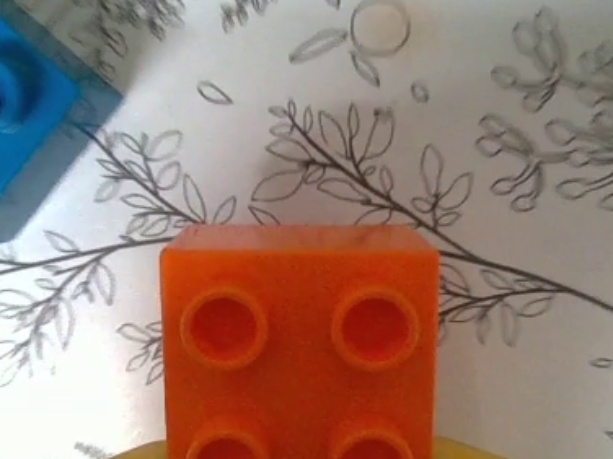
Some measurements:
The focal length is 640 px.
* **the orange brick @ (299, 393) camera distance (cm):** 7.3
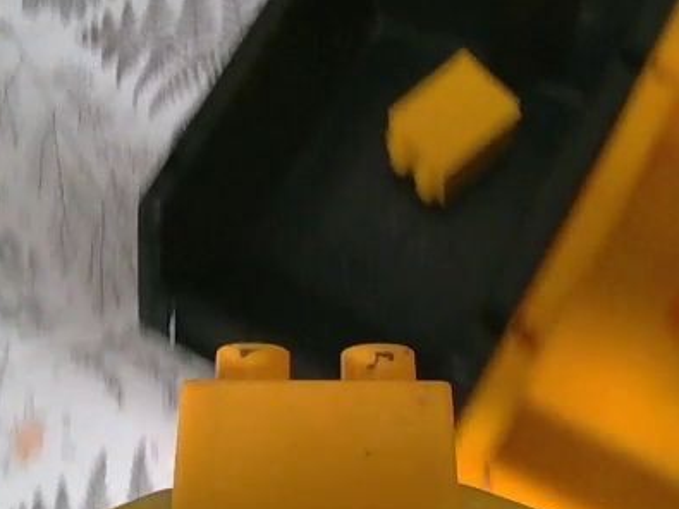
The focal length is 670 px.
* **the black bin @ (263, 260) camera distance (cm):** 28.3
